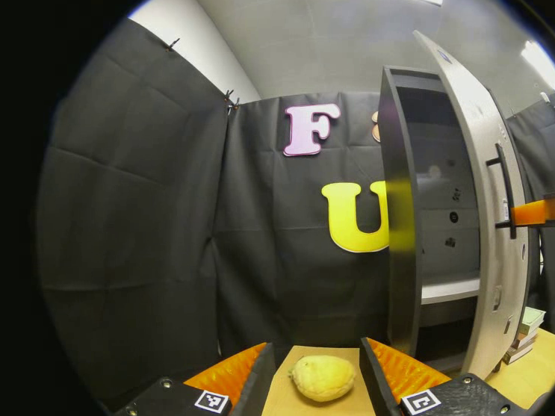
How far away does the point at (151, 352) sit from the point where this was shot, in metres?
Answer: ~0.639 m.
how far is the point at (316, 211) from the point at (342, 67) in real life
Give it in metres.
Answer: ~2.262 m.
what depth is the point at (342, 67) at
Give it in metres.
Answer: ~2.170 m.
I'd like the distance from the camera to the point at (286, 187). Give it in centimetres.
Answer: ~102.5 cm.
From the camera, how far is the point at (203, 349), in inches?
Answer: ~33.2 in.
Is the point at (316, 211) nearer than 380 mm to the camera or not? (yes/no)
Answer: No.
